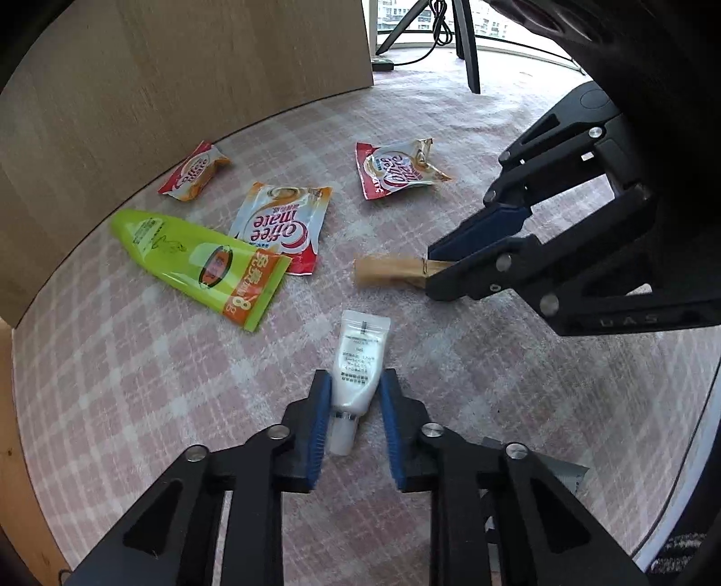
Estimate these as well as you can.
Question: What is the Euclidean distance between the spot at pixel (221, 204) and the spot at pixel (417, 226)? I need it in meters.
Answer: Approximately 0.139 m

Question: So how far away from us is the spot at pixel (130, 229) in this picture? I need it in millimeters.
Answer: Approximately 153 mm

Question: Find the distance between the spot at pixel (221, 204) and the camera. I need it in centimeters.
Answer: Approximately 17.7 cm

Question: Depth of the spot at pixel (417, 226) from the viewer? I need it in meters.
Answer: Approximately 0.165 m

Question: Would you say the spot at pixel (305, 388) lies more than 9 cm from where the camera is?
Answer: Yep

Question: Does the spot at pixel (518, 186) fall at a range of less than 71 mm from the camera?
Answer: Nope

